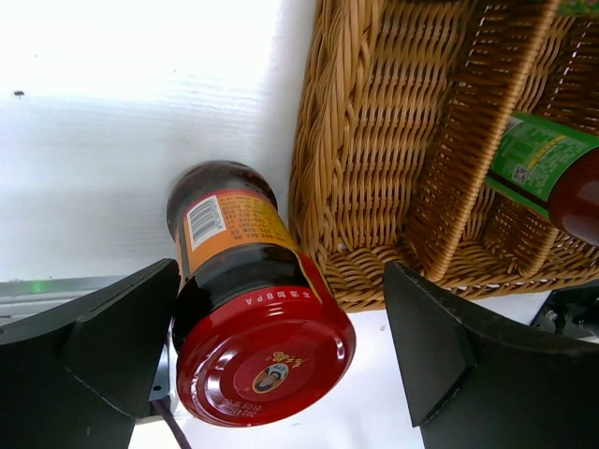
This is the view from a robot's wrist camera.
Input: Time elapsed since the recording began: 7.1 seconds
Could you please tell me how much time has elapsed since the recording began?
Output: 7.1 seconds have elapsed since the recording began.
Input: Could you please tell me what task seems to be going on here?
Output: The gripper appears to be moving a jar either into or out of a wicker basket.
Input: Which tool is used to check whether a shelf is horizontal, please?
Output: A spirit level
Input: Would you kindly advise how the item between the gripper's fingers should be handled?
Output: Grip it firmly but gently around its sides and avoid knocking it, as it may be made of glass.
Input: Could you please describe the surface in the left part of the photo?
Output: It is a plain, white, flat surface with a few small specks on it.
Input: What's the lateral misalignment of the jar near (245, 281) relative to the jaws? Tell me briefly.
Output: Probably 10 millimetres to the left.
